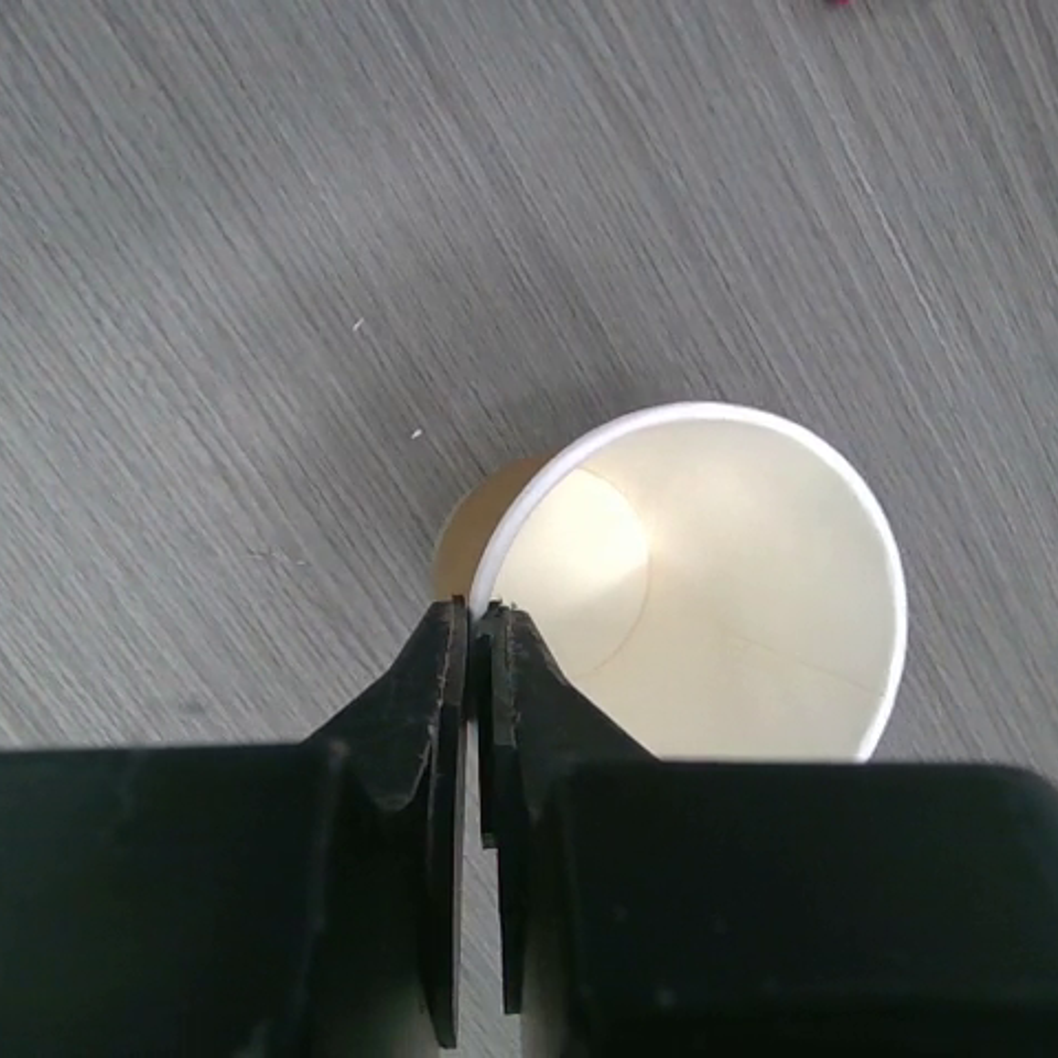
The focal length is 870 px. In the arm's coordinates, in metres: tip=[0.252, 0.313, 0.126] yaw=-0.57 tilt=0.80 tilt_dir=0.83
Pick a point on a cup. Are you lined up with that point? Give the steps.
Cup: at (699, 556)
Going straight down, the gripper lands at: (483, 632)
Error right in the image ≈ 0.060 m
Error up in the image ≈ 0.006 m
Image right, in the arm's axes = (cos(yaw), sin(yaw)) = (cos(-0.57), sin(-0.57)) = (0.842, -0.540)
Image up, in the arm's axes = (-sin(yaw), cos(yaw)) = (0.540, 0.842)
Move = error right × image right + error up × image up = 0.060 × (0.842, -0.540) + 0.006 × (0.540, 0.842) = (0.054, -0.027) m
Goal = tip + move = (0.252, 0.313) + (0.054, -0.027) = (0.306, 0.286) m
Distance to move = √(0.054² + (-0.027)²) = 0.060 m
Lined up (within 0.02 m)? 0.060 ≥ 0.02, so no
